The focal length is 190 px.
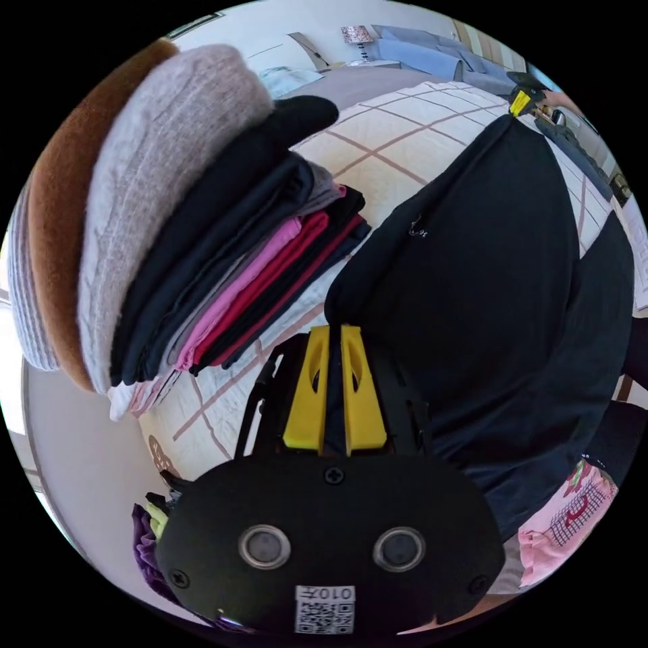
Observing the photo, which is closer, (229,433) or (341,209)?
(341,209)

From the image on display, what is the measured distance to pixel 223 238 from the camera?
0.416ft

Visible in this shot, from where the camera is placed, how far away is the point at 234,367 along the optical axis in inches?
12.39

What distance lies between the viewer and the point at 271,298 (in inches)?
9.71

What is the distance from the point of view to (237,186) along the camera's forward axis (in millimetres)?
104

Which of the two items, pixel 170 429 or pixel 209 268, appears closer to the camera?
pixel 209 268

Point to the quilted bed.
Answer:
(385,142)

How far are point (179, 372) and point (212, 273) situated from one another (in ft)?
1.232

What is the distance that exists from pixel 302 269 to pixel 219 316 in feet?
0.393

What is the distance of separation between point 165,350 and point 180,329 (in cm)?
4.2

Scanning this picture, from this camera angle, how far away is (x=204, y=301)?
6.91 inches

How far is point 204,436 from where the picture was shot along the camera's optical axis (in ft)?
1.071

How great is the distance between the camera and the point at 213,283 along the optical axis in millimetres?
162

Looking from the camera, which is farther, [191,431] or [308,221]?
[191,431]

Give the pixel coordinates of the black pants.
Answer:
[486,271]

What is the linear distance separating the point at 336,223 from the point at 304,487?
0.247m

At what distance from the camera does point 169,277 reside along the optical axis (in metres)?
0.121

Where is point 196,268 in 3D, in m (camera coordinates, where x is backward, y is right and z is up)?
(-0.131, -0.109, 0.051)

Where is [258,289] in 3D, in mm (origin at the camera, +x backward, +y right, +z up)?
(-224, -85, 52)
